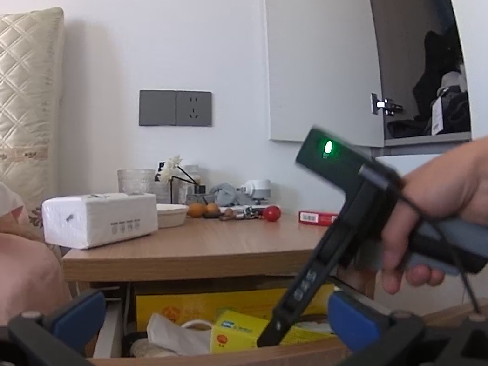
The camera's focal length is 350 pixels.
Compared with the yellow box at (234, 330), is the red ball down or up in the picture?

Up.

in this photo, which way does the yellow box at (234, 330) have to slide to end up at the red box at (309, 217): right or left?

Right.

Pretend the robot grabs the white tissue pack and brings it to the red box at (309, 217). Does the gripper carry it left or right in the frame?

Right.

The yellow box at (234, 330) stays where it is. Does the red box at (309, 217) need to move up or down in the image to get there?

Down.

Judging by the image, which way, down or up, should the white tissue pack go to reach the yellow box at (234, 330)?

Down.

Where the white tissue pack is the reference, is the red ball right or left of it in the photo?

Right.

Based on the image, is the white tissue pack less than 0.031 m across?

No.

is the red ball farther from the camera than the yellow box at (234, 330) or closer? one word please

Farther.

